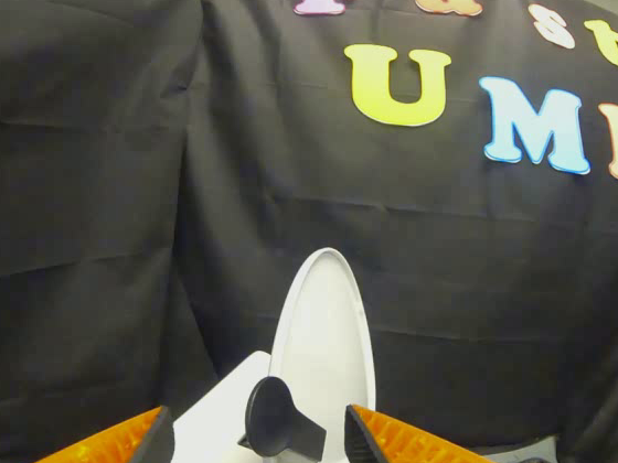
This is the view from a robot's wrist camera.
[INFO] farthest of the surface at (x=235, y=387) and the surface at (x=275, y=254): the surface at (x=275, y=254)
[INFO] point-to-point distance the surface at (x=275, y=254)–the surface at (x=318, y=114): 53.7 cm
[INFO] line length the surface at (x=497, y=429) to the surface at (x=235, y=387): 116.4 cm
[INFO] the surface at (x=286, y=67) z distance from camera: 112.0 cm
